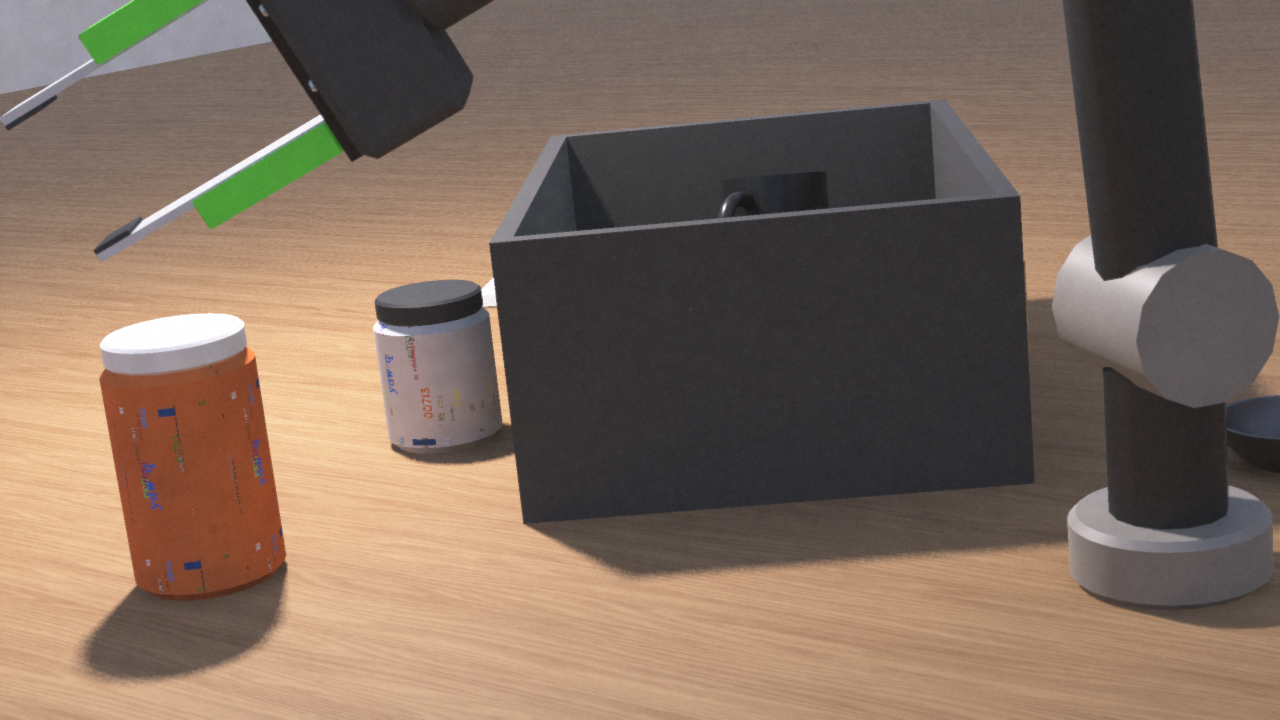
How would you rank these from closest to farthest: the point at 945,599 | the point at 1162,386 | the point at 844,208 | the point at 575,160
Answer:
the point at 1162,386
the point at 945,599
the point at 844,208
the point at 575,160

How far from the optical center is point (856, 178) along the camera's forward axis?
1.485 metres

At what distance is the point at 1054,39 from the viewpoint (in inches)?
124.77

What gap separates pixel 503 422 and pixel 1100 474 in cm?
42.9

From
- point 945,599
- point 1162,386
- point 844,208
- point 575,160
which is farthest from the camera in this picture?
point 575,160

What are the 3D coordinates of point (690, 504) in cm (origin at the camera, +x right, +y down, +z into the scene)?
(3.0, 8.5, 115.0)

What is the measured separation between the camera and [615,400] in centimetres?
113.5

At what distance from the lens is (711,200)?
58.84 inches

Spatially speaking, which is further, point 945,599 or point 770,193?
point 770,193

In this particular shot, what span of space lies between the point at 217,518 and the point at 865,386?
14.65 inches

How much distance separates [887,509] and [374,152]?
1.511ft

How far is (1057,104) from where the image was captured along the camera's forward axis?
2.507m

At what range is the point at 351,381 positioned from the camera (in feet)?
4.976

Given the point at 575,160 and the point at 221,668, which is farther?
the point at 575,160

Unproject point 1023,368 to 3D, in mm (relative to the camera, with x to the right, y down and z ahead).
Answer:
(219, 5, 1119)

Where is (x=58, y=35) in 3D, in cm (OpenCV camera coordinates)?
(-123.5, -68.9, 416.1)

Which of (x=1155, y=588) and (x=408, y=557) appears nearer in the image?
(x=1155, y=588)

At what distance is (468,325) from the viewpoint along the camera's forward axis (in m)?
1.295

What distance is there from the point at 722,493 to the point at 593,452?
7.9 centimetres

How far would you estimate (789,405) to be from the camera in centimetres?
113.1

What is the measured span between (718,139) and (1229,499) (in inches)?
23.67

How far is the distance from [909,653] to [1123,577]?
0.114 meters

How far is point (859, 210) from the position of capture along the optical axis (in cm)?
110.0
